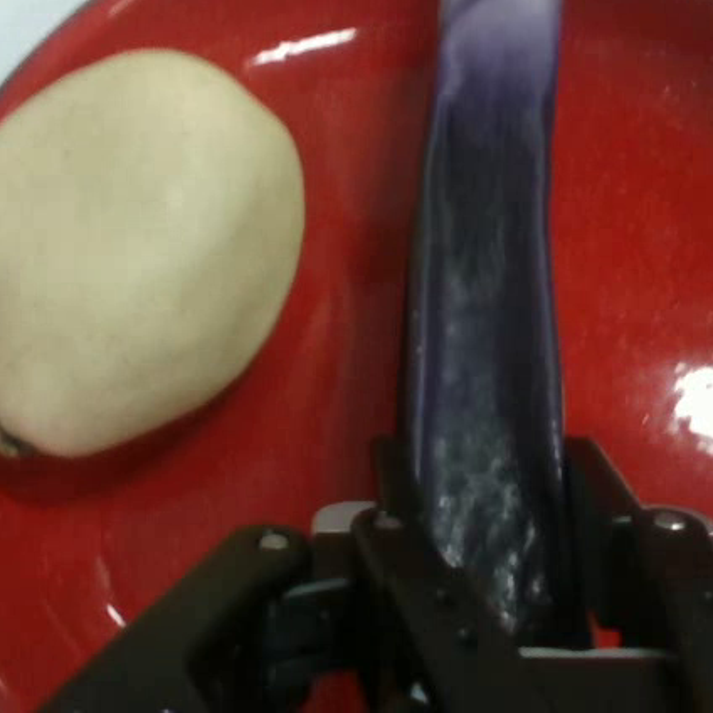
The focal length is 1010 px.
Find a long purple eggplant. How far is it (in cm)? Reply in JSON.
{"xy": [486, 310], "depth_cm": 18.7}
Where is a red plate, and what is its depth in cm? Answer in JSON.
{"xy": [685, 158], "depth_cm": 25.9}
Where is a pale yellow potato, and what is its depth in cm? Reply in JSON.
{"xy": [123, 251], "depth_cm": 20.0}
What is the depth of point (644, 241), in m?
0.253
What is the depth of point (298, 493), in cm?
23.9
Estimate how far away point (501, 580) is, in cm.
16.6
